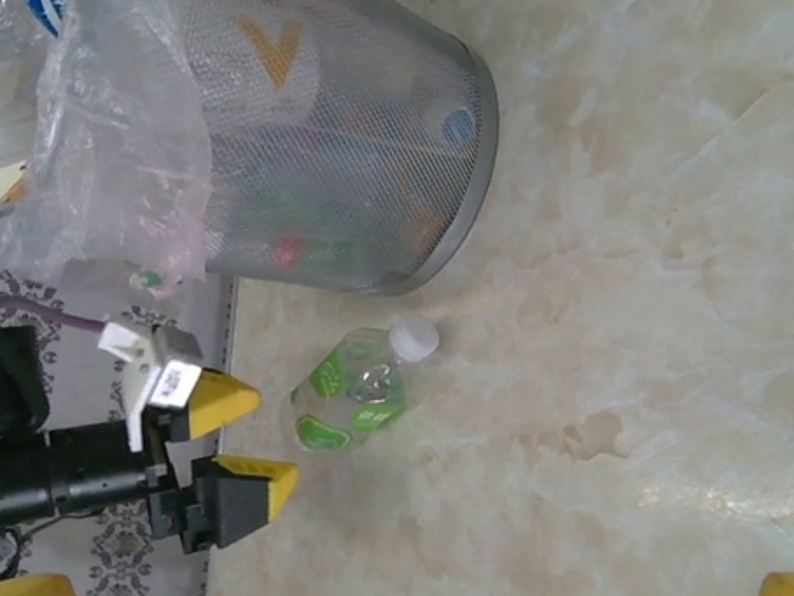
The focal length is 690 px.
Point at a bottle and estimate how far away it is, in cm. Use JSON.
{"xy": [355, 392], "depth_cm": 49.9}
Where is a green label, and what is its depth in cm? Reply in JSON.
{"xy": [317, 436], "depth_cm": 53.0}
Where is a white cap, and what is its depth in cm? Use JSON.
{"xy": [415, 339], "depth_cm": 46.8}
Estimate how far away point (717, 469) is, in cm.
33.1
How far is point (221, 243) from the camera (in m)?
0.416
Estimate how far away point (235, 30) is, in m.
0.355
